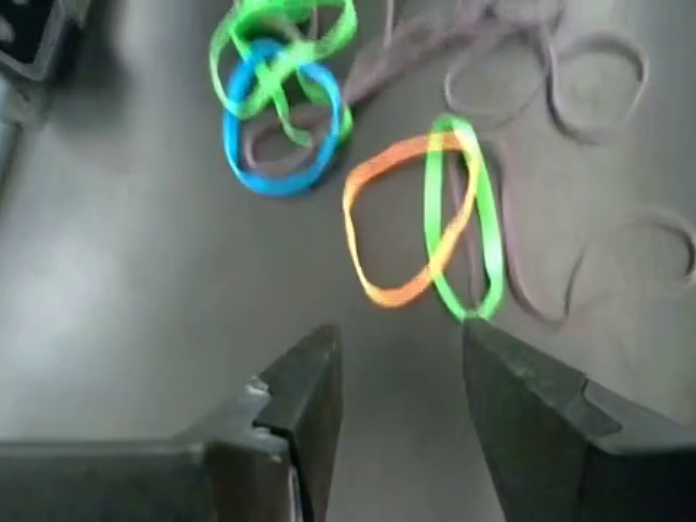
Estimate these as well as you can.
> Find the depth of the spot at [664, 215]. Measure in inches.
7 in
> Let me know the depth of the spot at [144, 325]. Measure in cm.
20 cm
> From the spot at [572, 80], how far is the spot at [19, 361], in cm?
27 cm
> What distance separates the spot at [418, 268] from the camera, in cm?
19 cm
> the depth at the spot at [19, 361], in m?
0.21 m
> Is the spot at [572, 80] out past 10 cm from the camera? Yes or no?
Yes
